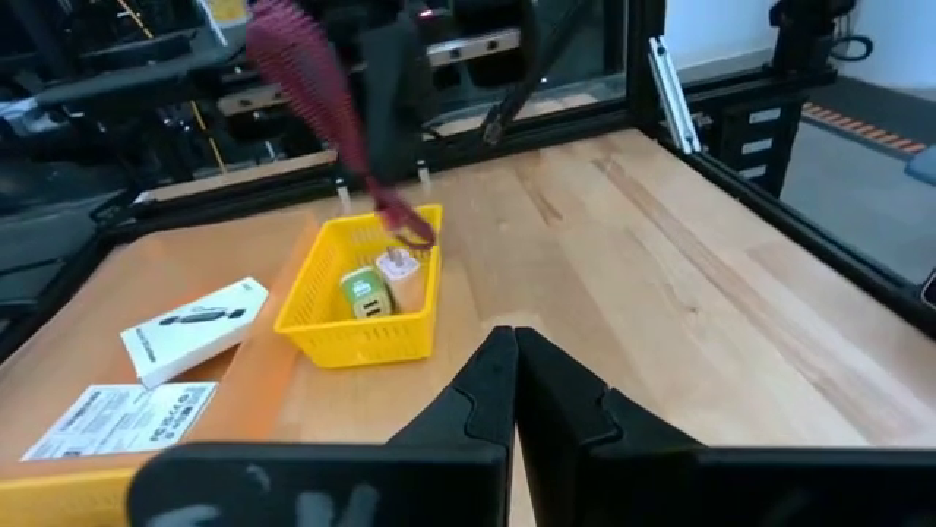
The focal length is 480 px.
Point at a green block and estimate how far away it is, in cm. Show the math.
Pixel: (366, 293)
Opposite edges: (349, 302), (386, 286)
Apparent size = √((386 − 349)² + (302 − 286)²) = 40 px
True size ≈ 3.3 cm
Distance = focal length × true size ÷ apparent size = 480 × 3.3 ÷ 40 = 39.6 cm
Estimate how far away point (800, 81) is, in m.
0.64
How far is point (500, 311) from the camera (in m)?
0.39
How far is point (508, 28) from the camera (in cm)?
25.2
